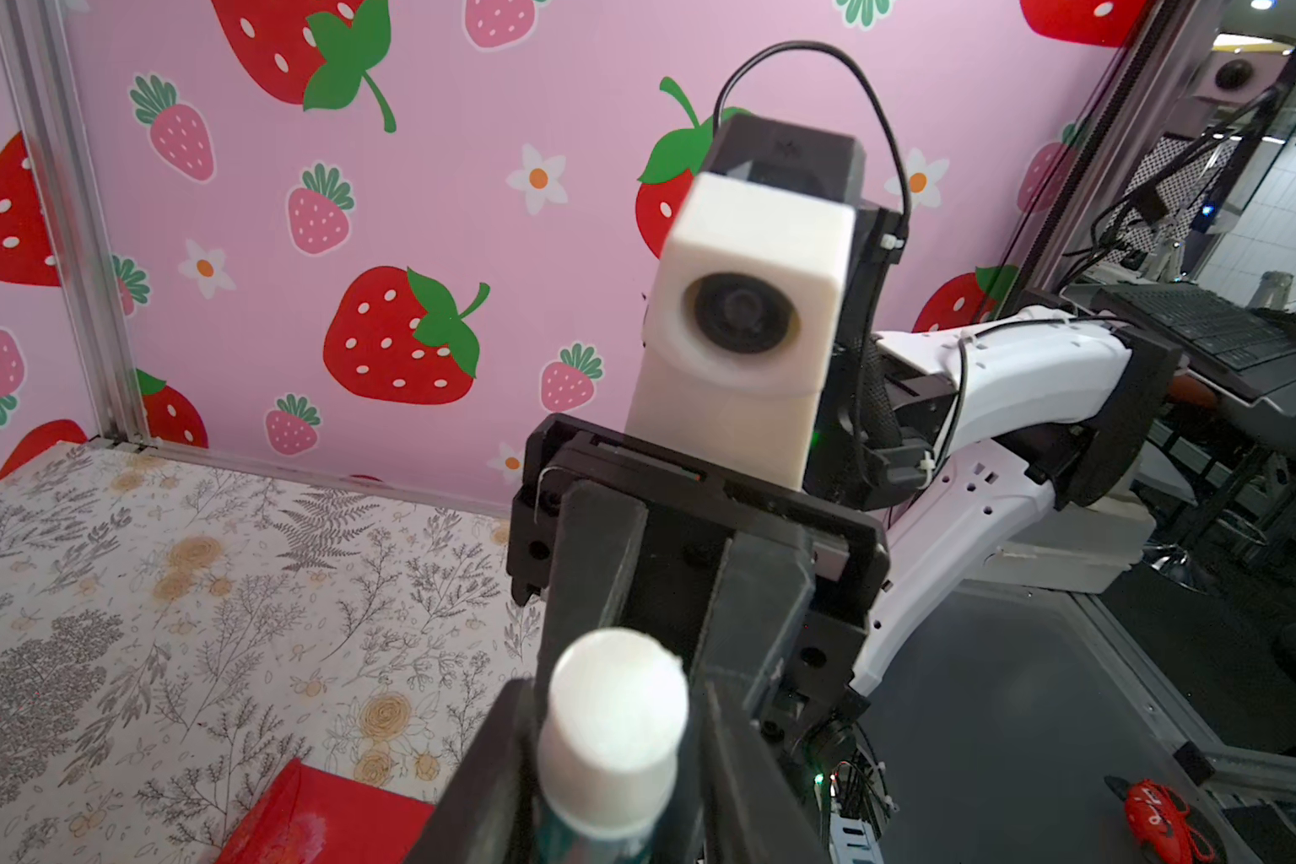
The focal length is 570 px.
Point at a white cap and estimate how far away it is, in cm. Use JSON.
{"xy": [594, 771], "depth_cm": 6.4}
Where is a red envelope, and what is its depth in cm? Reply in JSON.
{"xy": [324, 820], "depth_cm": 39.3}
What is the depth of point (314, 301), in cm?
62.1
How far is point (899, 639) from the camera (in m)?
0.406
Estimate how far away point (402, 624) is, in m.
0.529
